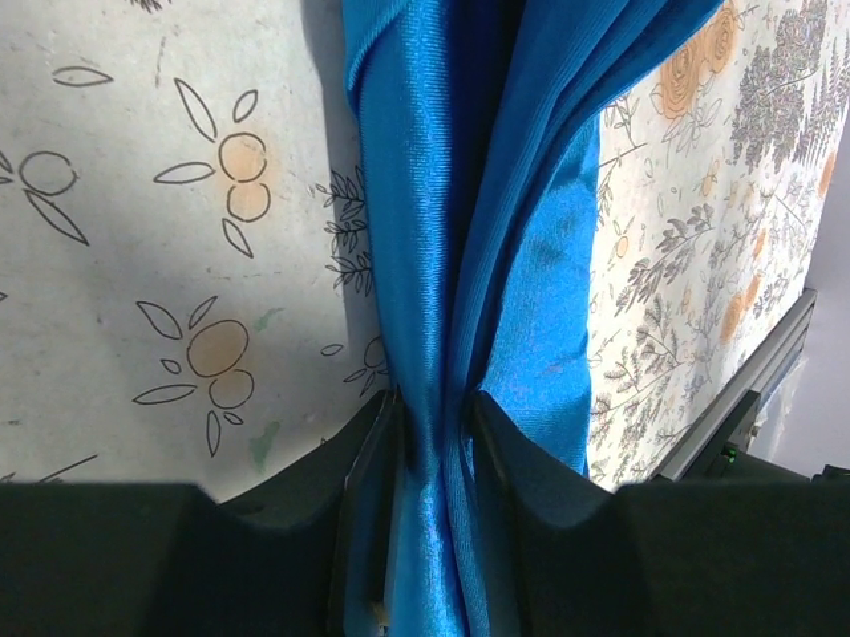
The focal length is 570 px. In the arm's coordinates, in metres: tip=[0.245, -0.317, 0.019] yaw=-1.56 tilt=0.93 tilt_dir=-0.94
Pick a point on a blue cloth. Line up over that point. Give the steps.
Blue cloth: pixel (482, 78)
Spot straight below the gripper: (403, 383)
Error right in the picture ~ 0.011 m
Error up in the picture ~ 0.077 m
Picture right, in the arm's axes = (cos(yaw), sin(yaw)) = (cos(-1.56), sin(-1.56)) = (0.011, -1.000)
Picture up, in the arm's axes = (-sin(yaw), cos(yaw)) = (1.000, 0.011)
Move = error right * picture right + error up * picture up = 0.011 * (0.011, -1.000) + 0.077 * (1.000, 0.011) = (0.077, -0.010) m
New position = tip + move = (0.245, -0.317) + (0.077, -0.010) = (0.322, -0.327) m
Distance to move = sqrt(0.077**2 + (-0.010)**2) = 0.078 m
Lined up before the move (within 0.02 m)? 0.078 >= 0.02, so no
